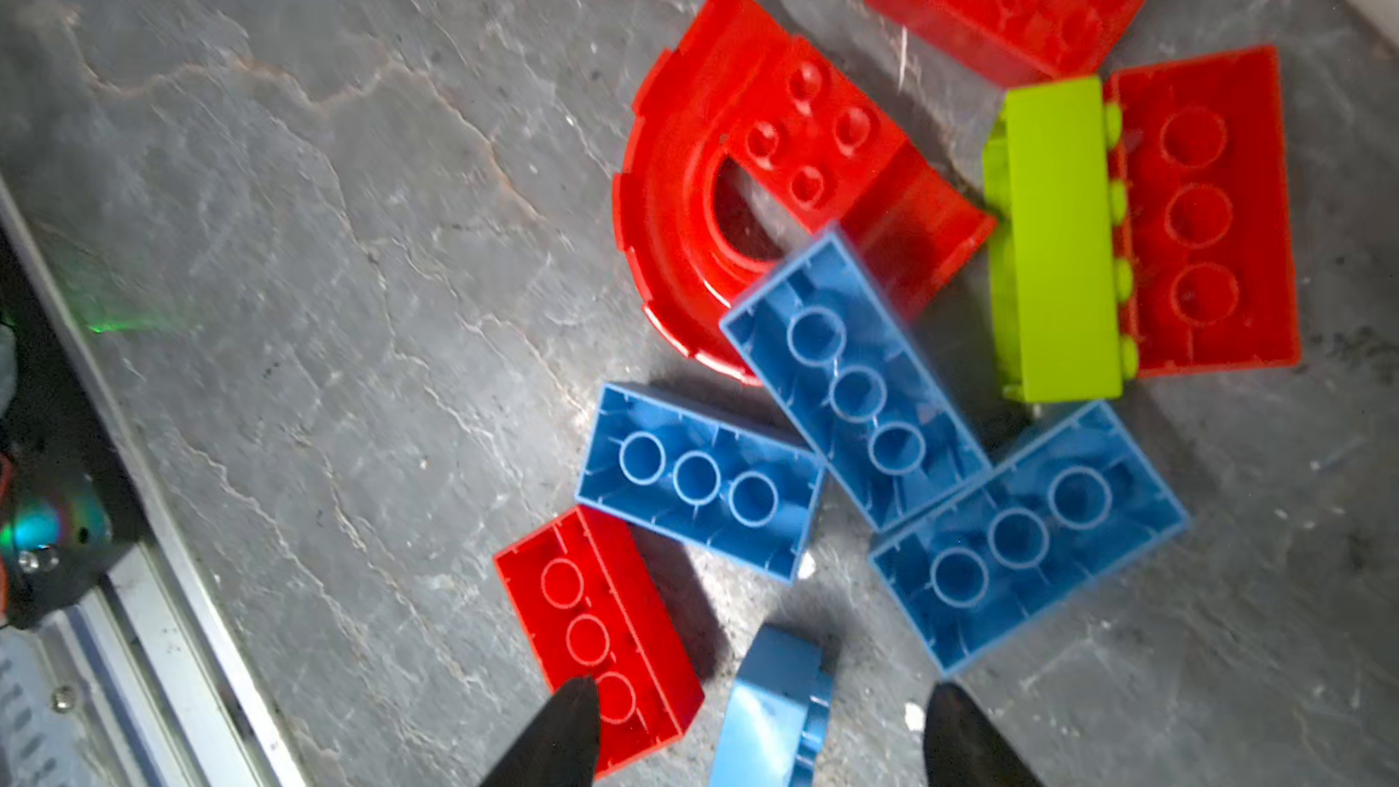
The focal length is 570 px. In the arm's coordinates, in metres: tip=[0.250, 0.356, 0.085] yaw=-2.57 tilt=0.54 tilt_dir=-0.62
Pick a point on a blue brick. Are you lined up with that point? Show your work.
Blue brick: at (758, 773)
Spot straight below the gripper: (813, 573)
Gap right in the image ≈ -0.009 m
Gap up in the image ≈ -0.037 m
Image right, in the arm's axes = (cos(yaw), sin(yaw)) = (cos(-2.57), sin(-2.57)) = (-0.841, -0.541)
Image up, in the arm's axes = (-sin(yaw), cos(yaw)) = (0.541, -0.841)
Move = gap right × image right + gap up × image up = -0.009 × (-0.841, -0.541) + (-0.037) × (0.541, -0.841) = (-0.012, 0.036) m
New position = tip + move = (0.250, 0.356) + (-0.012, 0.036) = (0.238, 0.392) m
Distance to move = √((-0.012)² + 0.036²) = 0.038 m
Lined up (within 0.02 m)? 0.038 ≥ 0.02, so no
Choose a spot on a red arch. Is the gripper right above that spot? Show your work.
Red arch: at (716, 206)
Spot straight below the gripper: (813, 573)
Gap right in the image ≈ -0.024 m
Gap up in the image ≈ 0.099 m
Image right, in the arm's axes = (cos(yaw), sin(yaw)) = (cos(-2.57), sin(-2.57)) = (-0.841, -0.541)
Image up, in the arm's axes = (-sin(yaw), cos(yaw)) = (0.541, -0.841)
Move = gap right × image right + gap up × image up = -0.024 × (-0.841, -0.541) + 0.099 × (0.541, -0.841) = (0.074, -0.070) m
New position = tip + move = (0.250, 0.356) + (0.074, -0.070) = (0.324, 0.286) m
Distance to move = √(0.074² + (-0.070)²) = 0.102 m
Lined up (within 0.02 m)? 0.102 ≥ 0.02, so no
